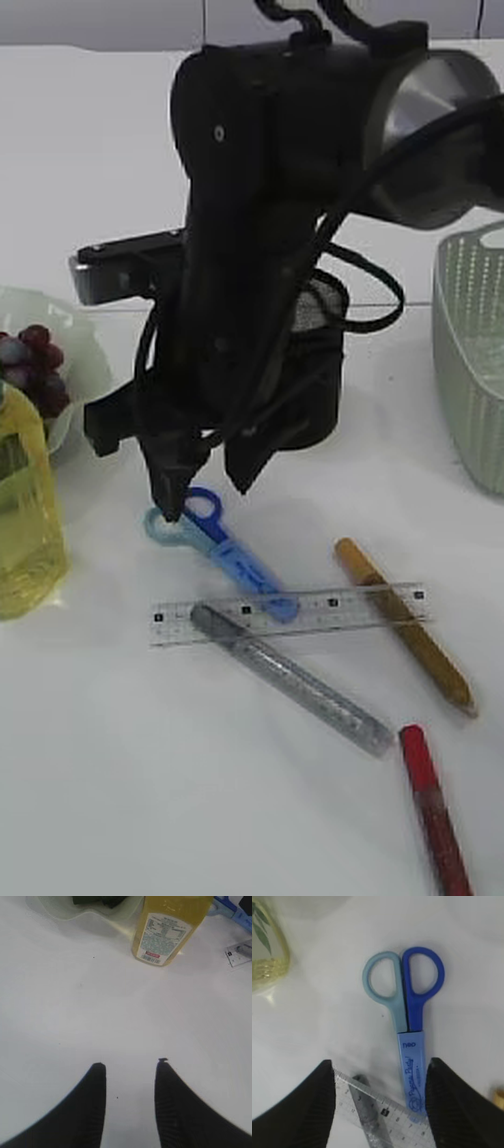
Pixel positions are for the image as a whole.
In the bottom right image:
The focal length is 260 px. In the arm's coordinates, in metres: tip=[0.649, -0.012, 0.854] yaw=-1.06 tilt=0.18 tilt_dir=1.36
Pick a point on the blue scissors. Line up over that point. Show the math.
Blue scissors: at (407, 1014)
Spot straight below the gripper: (389, 1021)
Error right in the image ≈ 0.011 m
Error up in the image ≈ 0.006 m
Image right, in the arm's axes = (cos(yaw), sin(yaw)) = (cos(-1.06), sin(-1.06)) = (0.489, -0.872)
Image up, in the arm's axes = (-sin(yaw), cos(yaw)) = (0.872, 0.489)
Move = error right * image right + error up * image up = 0.011 * (0.489, -0.872) + 0.006 * (0.872, 0.489) = (0.011, -0.007) m
Goal = tip + move = (0.649, -0.012) + (0.011, -0.007) = (0.660, -0.019) m
Distance to move = sqrt(0.011^2 + (-0.007)^2) = 0.013 m
Lined up to begin with (within 0.02 m)? 0.013 < 0.02, so yes
